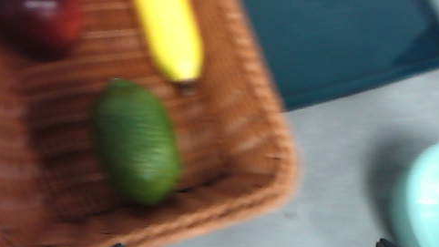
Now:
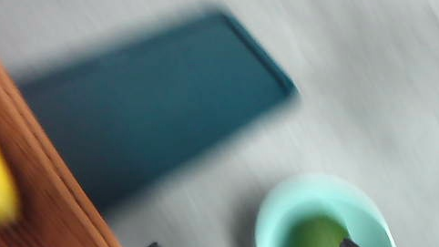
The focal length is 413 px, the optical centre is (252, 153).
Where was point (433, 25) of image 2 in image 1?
out of view
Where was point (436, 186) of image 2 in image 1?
out of view
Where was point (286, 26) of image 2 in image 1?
out of view
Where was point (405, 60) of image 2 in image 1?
out of view
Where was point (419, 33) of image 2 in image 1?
out of view
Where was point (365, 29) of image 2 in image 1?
out of view
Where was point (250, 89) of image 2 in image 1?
[412, 38]
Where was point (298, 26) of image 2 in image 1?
out of view
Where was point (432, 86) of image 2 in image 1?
out of view
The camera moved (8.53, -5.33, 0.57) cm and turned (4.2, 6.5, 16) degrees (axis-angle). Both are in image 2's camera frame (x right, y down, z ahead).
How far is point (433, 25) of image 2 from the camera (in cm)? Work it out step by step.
In image 1: out of view, so can't triangulate
Estimated depth ≈ 59.7 cm
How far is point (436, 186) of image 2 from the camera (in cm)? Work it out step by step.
In image 1: out of view, so can't triangulate
Estimated depth ≈ 46.3 cm
